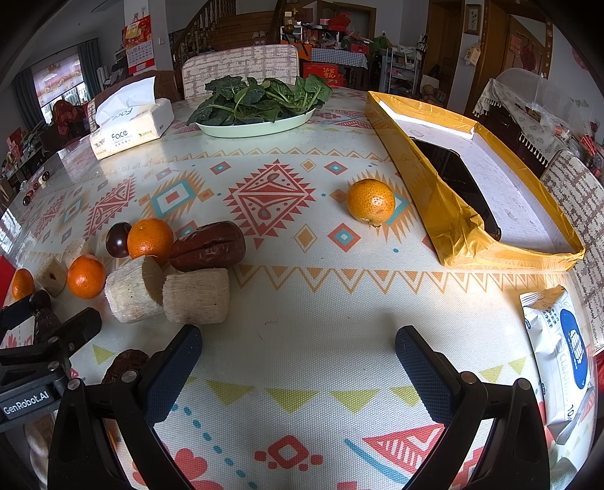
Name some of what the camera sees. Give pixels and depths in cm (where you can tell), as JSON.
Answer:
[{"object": "yellow box", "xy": [453, 234], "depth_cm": 12.3}, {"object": "patterned desk", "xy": [302, 302], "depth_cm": 12.7}, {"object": "lone orange", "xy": [371, 202], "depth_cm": 14.0}, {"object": "tissue pack", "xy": [130, 128], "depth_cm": 24.6}, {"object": "wipes packet", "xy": [563, 351]}]

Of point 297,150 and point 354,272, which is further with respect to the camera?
point 297,150

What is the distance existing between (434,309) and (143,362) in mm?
164

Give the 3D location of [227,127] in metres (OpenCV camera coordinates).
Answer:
(-0.084, -0.157, 0.234)

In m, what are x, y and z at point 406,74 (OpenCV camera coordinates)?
(1.644, -2.816, 2.375)

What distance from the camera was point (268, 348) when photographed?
0.366ft

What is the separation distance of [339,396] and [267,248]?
0.099 m

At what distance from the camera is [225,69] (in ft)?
1.837

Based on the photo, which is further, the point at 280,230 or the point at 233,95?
the point at 233,95

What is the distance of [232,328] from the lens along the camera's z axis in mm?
118

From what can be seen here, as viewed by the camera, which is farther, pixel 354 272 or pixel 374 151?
pixel 374 151

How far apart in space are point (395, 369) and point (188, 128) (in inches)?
15.64

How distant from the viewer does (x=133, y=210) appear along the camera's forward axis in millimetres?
179

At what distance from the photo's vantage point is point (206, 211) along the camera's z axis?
0.566 feet

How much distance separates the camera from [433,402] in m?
0.064

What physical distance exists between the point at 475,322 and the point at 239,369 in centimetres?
14.6

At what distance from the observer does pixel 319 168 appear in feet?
0.679

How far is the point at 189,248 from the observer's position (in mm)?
118
